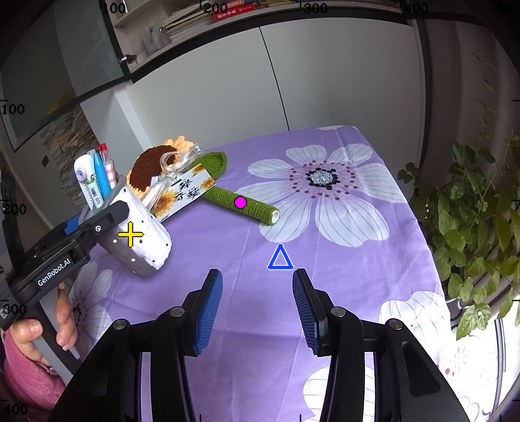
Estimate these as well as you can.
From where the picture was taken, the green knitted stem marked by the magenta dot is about 0.259 meters away.
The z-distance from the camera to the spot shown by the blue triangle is 0.211 meters.
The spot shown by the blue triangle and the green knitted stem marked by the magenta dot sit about 0.091 meters from each other.
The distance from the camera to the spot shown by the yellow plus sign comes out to 0.168 meters.
